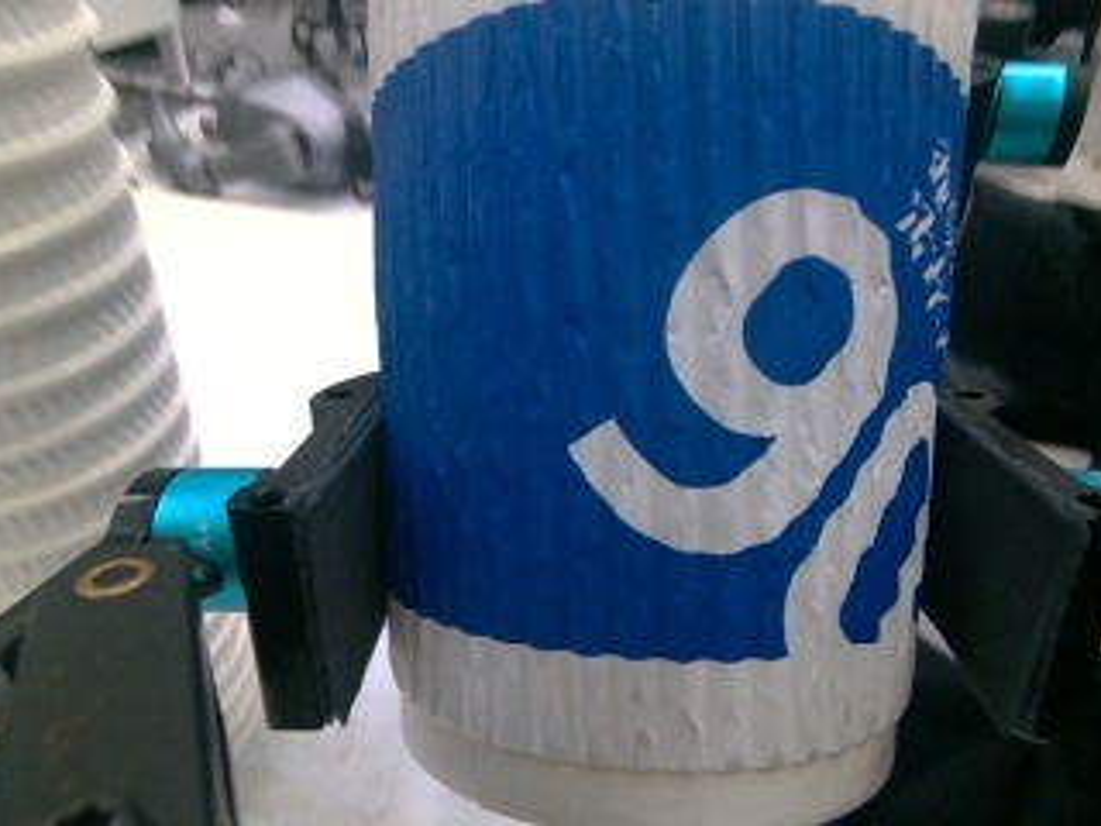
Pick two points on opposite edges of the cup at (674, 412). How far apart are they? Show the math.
Actual size ≈ 6.1 cm
Opposite edges: (383, 412), (934, 412)
Apparent size = 934 - 383 = 551 px
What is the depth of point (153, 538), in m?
0.080
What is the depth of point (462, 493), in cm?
7.8
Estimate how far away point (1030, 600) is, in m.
0.072
